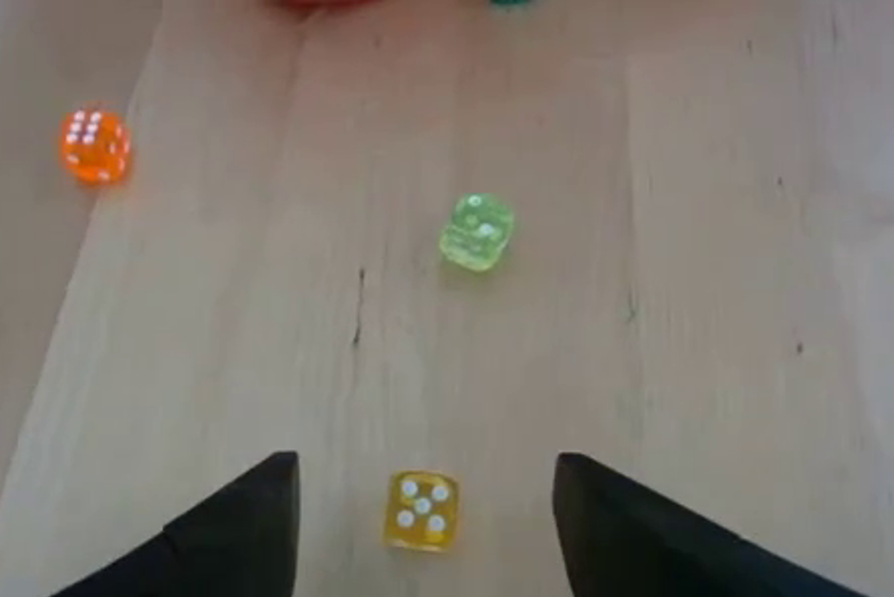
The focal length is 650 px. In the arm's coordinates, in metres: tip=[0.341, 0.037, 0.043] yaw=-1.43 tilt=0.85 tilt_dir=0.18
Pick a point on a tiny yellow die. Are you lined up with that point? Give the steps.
Tiny yellow die: at (420, 509)
Spot straight below the gripper: (415, 537)
Offset right in the picture: about 0.001 m
Offset up in the picture: about 0.006 m
Picture right, in the arm's axes = (cos(yaw), sin(yaw)) = (cos(-1.43), sin(-1.43)) = (0.140, -0.990)
Picture up, in the arm's axes = (-sin(yaw), cos(yaw)) = (0.990, 0.140)
Move = offset right * picture right + offset up * picture up = 0.001 * (0.140, -0.990) + 0.006 * (0.990, 0.140) = (0.006, 0.000) m
New position = tip + move = (0.341, 0.037) + (0.006, 0.000) = (0.347, 0.037) m
Length of the move = sqrt(0.006^2 + 0.000^2) = 0.006 m
Lined up (within 0.02 m)? 0.006 < 0.02, so yes
